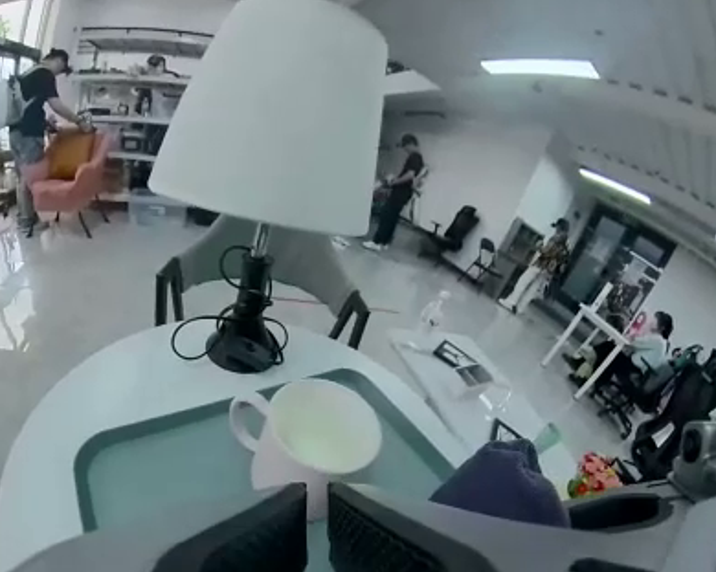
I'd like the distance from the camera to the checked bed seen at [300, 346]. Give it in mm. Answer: Not visible.
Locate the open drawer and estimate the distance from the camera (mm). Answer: Not in the image.
